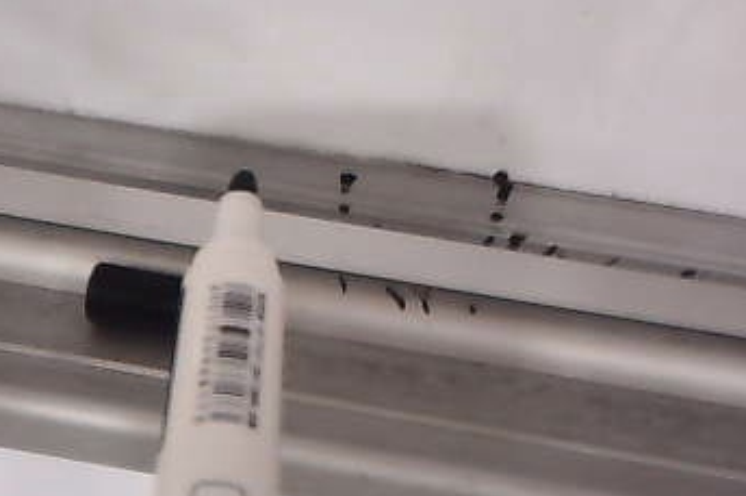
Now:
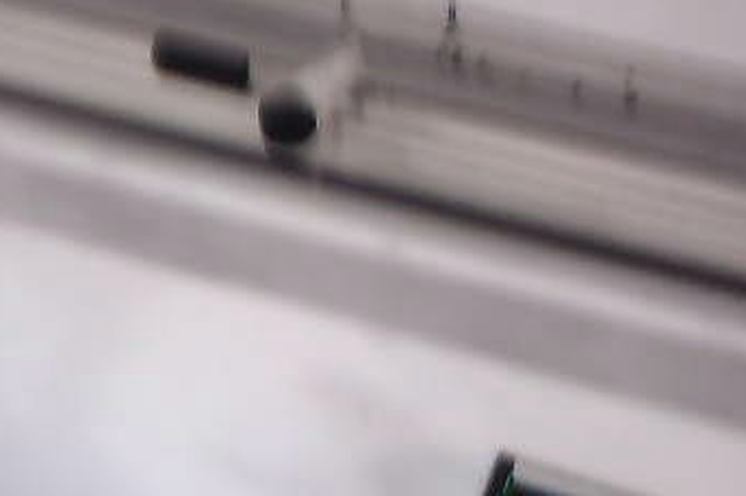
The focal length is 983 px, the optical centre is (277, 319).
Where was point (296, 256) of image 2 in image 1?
hidden
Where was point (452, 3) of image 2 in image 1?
[495, 174]
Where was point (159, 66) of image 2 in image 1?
[95, 319]
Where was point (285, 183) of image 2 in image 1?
hidden
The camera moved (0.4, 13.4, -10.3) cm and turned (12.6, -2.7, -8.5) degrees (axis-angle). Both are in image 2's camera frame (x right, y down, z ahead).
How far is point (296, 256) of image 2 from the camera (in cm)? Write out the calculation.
Match in image 1: hidden, so can't triangulate
Estimated depth ≈ 41.9 cm
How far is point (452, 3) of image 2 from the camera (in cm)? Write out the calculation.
Match in image 1: (495, 174)
Lens distortion: small
With the camera's turn undone = (495, 174) rotated by (-12.6, 2.7, 8.5) degrees = (546, 428)
Disparity in y = 428 - 3 = 425 px
Pixels from centre = 428 - 319 = 109 px
Depth = (focal length · move down - pixels from centre · move ahead) / disparity = (983 · 13.4 - 109 · (-10.3)) / 425 = (13172.2 - (-1122.7)) / 425 = 14294.9 / 425 = 33.6 cm
